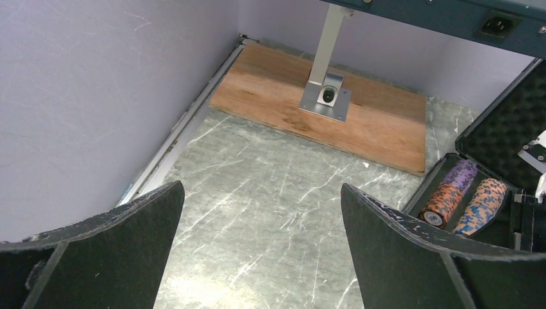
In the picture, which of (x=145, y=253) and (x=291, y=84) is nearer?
(x=145, y=253)

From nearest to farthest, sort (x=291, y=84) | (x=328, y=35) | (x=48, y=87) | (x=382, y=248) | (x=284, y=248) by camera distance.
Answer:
(x=382, y=248) → (x=48, y=87) → (x=284, y=248) → (x=328, y=35) → (x=291, y=84)

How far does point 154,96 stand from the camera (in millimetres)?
467

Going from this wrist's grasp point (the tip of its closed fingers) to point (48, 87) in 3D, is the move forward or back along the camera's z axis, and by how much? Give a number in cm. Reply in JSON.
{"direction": "forward", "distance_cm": 13.9}

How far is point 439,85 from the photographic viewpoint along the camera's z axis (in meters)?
0.644

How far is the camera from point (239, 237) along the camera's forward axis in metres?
0.429

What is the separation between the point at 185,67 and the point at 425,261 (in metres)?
0.541

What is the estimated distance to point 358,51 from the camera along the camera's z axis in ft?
2.135

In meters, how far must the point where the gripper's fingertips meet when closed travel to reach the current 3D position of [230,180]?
0.339

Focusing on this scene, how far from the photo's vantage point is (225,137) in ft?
1.732

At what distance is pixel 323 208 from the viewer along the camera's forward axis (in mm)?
471

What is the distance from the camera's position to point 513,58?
0.548 metres

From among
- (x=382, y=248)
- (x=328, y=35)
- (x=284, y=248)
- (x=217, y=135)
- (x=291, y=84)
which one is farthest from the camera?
(x=291, y=84)

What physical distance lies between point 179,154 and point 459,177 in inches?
19.06

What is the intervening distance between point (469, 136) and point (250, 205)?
0.416 metres

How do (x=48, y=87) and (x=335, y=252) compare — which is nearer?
(x=48, y=87)

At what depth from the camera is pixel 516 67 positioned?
558 mm

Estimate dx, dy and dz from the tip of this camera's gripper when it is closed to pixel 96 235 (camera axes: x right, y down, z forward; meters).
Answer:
(-0.044, 0.005, -0.071)

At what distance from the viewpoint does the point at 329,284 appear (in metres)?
0.406

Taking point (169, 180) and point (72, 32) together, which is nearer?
point (72, 32)

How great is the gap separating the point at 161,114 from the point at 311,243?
13.62 inches

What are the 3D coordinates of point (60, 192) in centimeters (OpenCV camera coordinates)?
(-27.0, 4.7, 35.1)

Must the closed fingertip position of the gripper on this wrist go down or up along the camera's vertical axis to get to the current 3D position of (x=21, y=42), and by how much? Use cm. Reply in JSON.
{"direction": "up", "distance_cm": 12.1}

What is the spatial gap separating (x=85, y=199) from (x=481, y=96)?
31.74 inches

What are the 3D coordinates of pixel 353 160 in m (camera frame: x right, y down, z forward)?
(0.155, 0.008, 0.533)

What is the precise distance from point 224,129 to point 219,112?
0.042 meters

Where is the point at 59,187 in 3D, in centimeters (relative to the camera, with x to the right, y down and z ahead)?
(-26.9, 4.0, 34.7)
